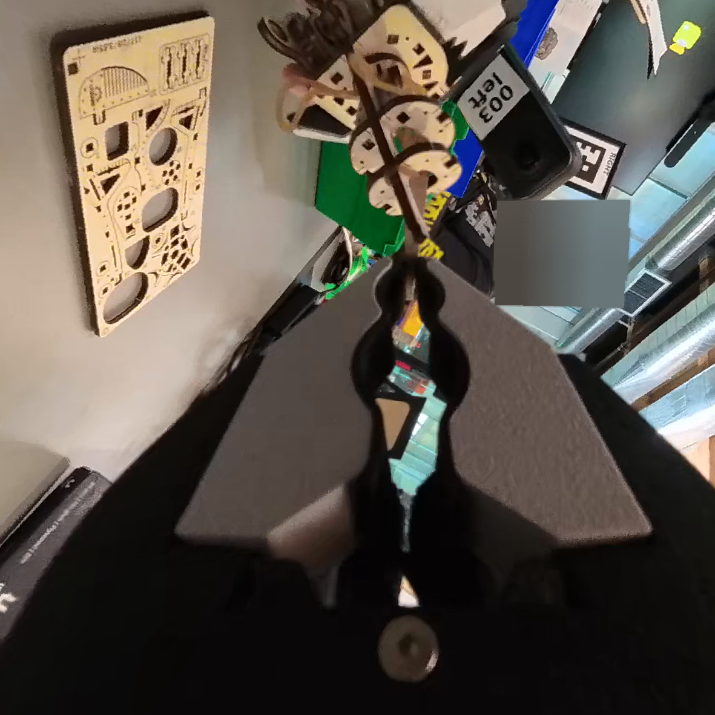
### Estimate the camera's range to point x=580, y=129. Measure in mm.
About 1698 mm.

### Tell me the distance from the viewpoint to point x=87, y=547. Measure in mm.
About 70 mm.

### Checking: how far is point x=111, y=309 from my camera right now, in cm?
About 30.6 cm.

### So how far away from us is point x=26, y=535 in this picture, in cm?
About 33.9 cm.

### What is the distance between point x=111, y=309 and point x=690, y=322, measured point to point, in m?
About 4.398 m.

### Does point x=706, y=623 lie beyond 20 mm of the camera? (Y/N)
Y.

